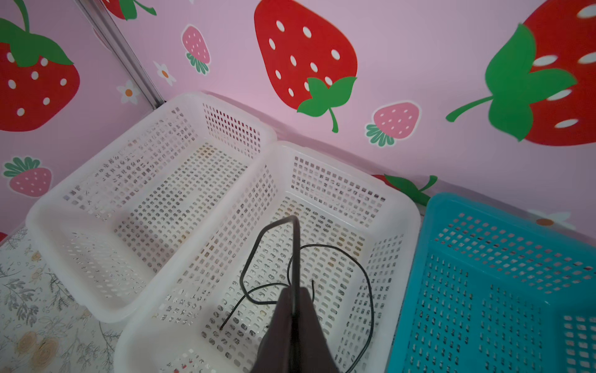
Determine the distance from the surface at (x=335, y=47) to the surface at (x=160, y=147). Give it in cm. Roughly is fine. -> 40 cm.
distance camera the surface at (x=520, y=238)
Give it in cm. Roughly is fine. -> 29 cm.
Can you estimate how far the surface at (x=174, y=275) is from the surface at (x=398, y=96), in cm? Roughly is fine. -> 38 cm.
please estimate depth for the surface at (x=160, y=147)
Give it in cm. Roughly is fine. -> 45 cm.
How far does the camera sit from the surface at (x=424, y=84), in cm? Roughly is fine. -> 28 cm.
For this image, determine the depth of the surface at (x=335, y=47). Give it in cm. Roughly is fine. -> 30 cm.
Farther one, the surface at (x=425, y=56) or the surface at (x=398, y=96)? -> The surface at (x=398, y=96).
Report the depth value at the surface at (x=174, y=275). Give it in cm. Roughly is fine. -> 26 cm.
